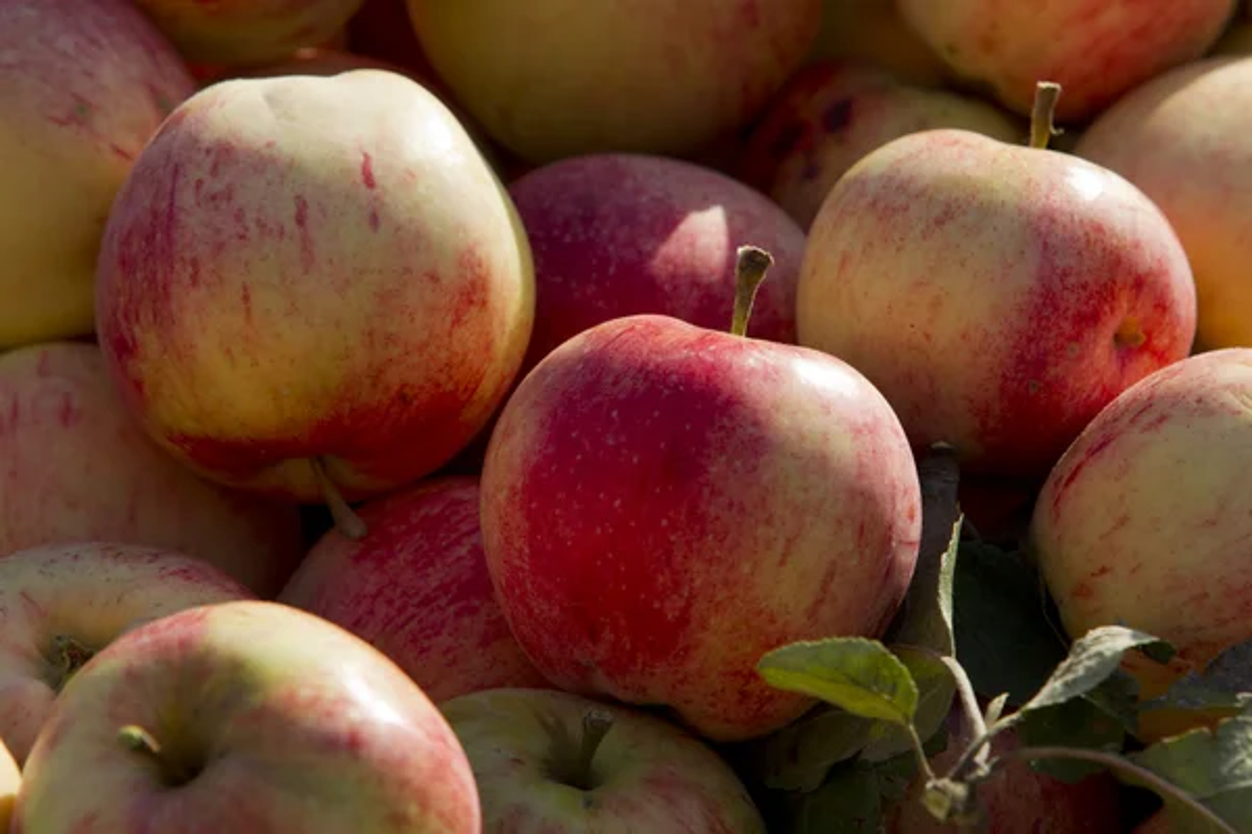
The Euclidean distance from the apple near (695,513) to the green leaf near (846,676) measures 46 millimeters.
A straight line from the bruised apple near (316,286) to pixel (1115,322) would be 144 millimeters long.
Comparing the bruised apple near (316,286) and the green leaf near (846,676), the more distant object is the bruised apple.
